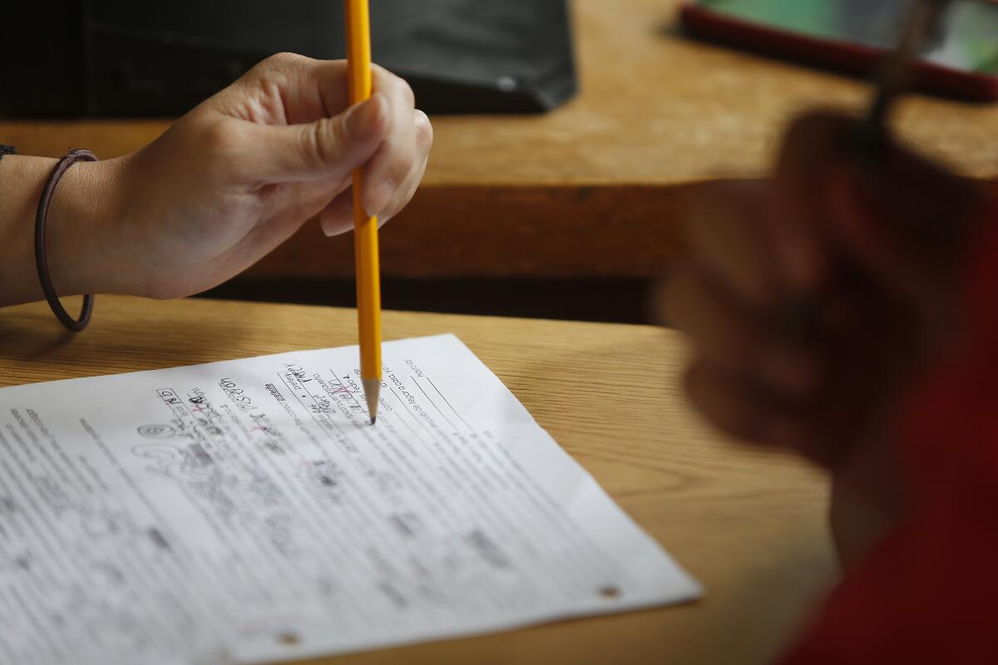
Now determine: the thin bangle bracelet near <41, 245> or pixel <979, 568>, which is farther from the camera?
thin bangle bracelet near <41, 245>
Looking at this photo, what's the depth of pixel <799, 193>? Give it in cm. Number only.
38.3
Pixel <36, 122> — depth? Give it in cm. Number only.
73.2
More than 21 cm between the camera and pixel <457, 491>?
yes
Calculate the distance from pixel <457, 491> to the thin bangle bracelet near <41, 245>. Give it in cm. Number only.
17.5
